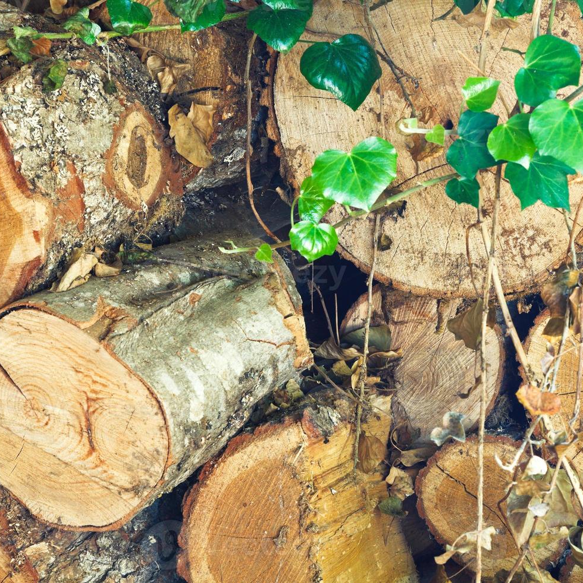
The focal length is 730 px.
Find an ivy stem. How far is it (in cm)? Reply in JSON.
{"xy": [359, 212], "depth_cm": 47.9}
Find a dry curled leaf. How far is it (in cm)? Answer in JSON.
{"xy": [188, 138], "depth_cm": 55.9}
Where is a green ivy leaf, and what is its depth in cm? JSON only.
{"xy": [580, 130], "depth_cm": 39.3}
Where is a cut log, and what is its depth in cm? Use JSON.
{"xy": [129, 378], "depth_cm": 45.9}
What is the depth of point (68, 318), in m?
0.453
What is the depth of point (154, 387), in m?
0.460
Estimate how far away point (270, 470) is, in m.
0.554
